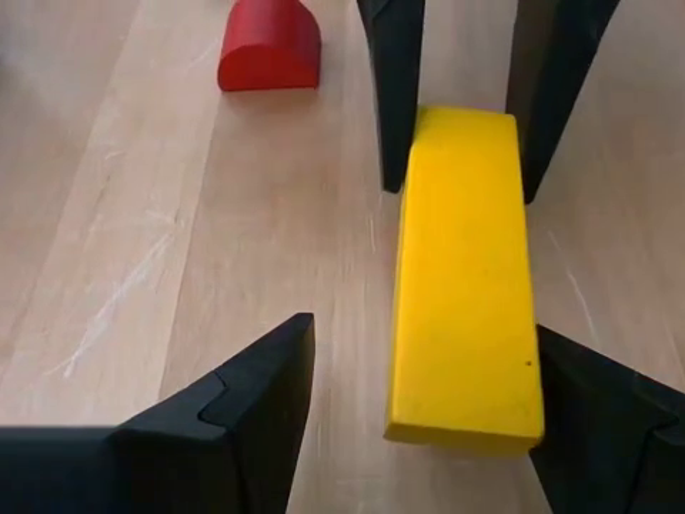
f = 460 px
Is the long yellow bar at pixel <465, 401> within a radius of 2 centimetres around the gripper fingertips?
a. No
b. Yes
a. No
